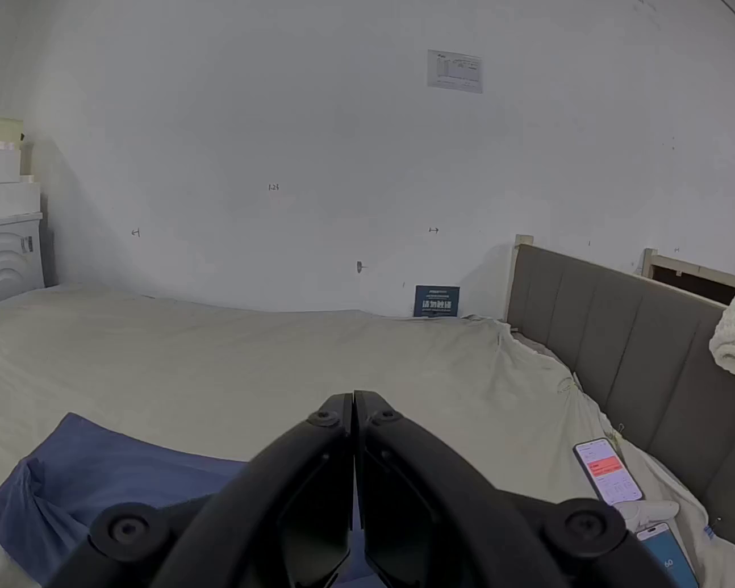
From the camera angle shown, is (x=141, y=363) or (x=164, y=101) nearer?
(x=141, y=363)

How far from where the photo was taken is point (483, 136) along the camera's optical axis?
3.597 feet

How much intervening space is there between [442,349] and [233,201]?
0.923 metres

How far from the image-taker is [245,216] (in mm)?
1158

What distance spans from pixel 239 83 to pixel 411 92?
680mm

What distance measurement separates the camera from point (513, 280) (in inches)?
45.19

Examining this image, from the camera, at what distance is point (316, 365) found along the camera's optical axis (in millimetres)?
808

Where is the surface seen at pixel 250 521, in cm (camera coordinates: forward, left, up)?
(4.9, 2.1, -4.4)

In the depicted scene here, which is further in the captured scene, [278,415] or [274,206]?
[274,206]

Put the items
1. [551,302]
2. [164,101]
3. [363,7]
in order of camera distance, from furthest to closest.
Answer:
[164,101] > [363,7] > [551,302]

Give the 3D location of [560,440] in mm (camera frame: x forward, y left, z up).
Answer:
(515, -368, -290)

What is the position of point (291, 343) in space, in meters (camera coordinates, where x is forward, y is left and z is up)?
(0.921, 0.220, -0.148)

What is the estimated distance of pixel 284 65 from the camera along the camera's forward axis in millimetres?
999

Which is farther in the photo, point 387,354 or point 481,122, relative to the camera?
point 481,122

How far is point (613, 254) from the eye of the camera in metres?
1.234

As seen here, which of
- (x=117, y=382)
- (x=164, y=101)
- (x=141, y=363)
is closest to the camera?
(x=117, y=382)

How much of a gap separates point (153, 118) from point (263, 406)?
125.0 centimetres

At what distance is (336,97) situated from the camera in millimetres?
1046

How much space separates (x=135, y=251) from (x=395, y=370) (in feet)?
3.967

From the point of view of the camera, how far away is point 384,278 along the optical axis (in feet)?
4.055

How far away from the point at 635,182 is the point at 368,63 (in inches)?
53.27

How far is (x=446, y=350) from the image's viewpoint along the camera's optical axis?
3.028 ft

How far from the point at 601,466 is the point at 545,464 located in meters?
0.111
